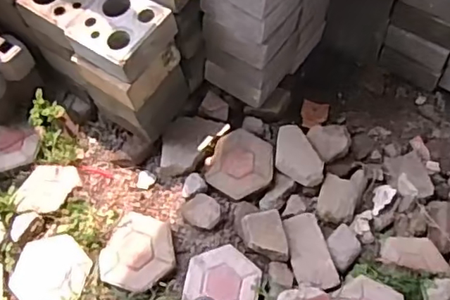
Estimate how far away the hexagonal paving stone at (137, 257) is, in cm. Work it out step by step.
Edge pixels: (135, 212), (135, 293)
Physical size ≈ 21.6 cm
Size in the image = 293 - 212 = 81 px
Focal length ≈ 540 px
Depth = focal length × physical size / size in the image = 540 × 21.6 / 81 = 144.0 cm
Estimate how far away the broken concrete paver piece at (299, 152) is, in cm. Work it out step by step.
Edge pixels: (279, 127), (318, 186)
Physical size ≈ 20.6 cm
Size in the image = √((318 - 279)² + (186 - 127)²) = 71 px
Depth = focal length × physical size / size in the image = 540 × 20.6 / 71 = 156.7 cm
